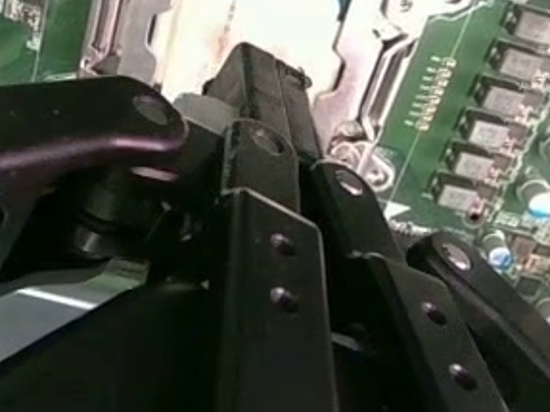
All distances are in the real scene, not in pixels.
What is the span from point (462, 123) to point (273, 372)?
157mm

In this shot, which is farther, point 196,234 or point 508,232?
point 508,232

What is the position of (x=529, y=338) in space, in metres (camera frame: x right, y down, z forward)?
(0.035, 0.018, 0.111)

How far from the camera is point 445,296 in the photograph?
10.4cm

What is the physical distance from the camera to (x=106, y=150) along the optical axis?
3.87 inches

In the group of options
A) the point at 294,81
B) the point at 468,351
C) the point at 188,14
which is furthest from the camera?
the point at 188,14

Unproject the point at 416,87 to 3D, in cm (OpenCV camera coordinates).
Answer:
(3.9, -3.3, 21.1)

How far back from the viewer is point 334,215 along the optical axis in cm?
11.6

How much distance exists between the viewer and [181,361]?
0.080 meters

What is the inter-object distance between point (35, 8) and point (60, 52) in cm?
1.4

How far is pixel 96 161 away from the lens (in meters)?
0.098

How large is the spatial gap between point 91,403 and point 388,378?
37mm

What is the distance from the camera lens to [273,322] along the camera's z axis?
80 mm

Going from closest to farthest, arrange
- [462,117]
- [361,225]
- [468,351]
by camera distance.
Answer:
1. [468,351]
2. [361,225]
3. [462,117]

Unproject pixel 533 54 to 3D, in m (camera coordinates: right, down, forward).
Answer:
(0.067, -0.040, 0.201)

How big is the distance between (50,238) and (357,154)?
0.415ft

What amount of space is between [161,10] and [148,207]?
0.095 meters

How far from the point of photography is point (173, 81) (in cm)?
19.9

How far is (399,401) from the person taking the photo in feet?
0.288

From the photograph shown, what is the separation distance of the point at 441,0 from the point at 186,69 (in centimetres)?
6.9

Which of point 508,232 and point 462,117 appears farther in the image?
point 508,232

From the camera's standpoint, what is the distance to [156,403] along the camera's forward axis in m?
0.074
